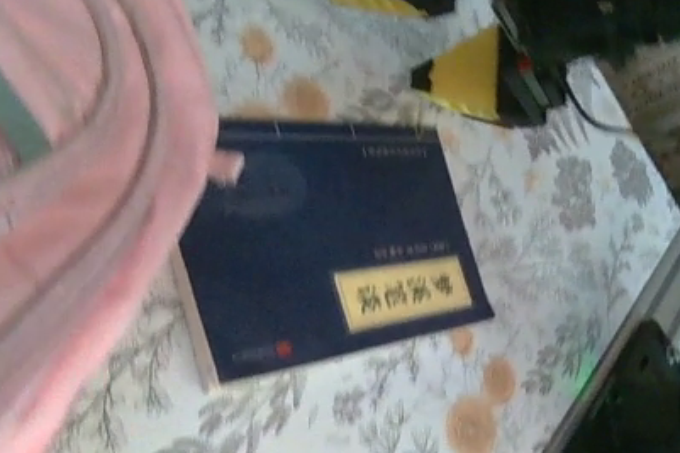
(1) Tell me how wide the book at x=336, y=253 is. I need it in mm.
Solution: 128
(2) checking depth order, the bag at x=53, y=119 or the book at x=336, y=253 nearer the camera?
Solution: bag
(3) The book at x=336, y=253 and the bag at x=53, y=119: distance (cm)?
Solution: 18.9
